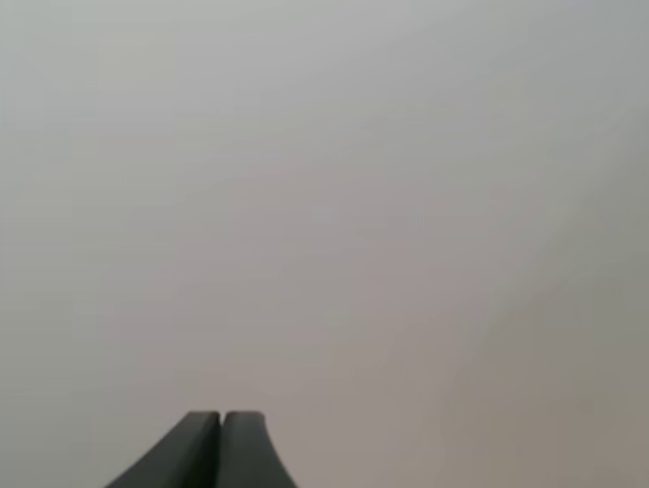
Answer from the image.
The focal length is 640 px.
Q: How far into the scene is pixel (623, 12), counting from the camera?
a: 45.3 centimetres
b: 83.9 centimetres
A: a
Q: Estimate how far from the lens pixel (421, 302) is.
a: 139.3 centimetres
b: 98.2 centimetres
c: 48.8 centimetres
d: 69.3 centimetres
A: c
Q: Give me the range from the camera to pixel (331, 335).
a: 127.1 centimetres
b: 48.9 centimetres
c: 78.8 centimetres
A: b
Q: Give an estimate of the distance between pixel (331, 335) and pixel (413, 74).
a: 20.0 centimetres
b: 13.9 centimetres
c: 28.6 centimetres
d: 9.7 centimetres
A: a
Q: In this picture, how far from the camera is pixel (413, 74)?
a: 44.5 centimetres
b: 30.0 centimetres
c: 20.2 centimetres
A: a
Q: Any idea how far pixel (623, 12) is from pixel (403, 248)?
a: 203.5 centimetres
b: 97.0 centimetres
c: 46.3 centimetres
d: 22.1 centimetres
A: d
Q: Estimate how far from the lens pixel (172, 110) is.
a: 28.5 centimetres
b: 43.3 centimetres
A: b
